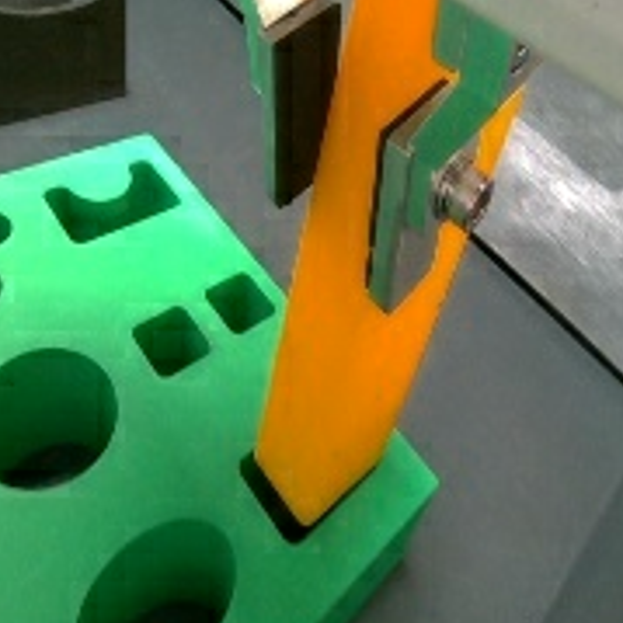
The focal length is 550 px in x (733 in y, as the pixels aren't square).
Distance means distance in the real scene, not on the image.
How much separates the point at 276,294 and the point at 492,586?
0.156 m

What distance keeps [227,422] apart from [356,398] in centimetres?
7.2

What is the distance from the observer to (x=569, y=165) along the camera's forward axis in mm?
426

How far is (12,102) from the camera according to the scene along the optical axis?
385mm

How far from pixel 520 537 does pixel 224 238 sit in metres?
0.201

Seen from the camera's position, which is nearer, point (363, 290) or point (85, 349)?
point (363, 290)

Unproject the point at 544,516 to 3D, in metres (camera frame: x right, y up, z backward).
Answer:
(0.132, -0.087, -0.304)

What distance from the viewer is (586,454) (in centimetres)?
34.0

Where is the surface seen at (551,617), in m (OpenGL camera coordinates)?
(0.119, -0.114, -0.265)

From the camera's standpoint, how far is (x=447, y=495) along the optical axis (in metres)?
0.297

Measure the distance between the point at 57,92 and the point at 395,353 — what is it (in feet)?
1.107

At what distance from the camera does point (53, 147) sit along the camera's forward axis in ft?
1.278

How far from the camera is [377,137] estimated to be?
0.138 metres

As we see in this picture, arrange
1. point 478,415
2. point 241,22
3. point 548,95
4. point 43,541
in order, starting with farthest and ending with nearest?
point 241,22 → point 548,95 → point 478,415 → point 43,541

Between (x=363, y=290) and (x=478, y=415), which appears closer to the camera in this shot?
(x=363, y=290)

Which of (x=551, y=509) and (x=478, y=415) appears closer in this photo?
(x=551, y=509)

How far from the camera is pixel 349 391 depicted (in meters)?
0.174

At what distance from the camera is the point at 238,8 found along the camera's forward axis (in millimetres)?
582

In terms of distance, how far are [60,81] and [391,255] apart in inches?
14.11

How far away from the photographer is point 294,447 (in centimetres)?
18.9

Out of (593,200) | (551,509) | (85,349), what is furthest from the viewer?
(593,200)

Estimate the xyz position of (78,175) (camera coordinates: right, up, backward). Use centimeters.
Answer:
(-12.7, 5.5, -29.8)

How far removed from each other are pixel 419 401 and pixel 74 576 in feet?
0.697
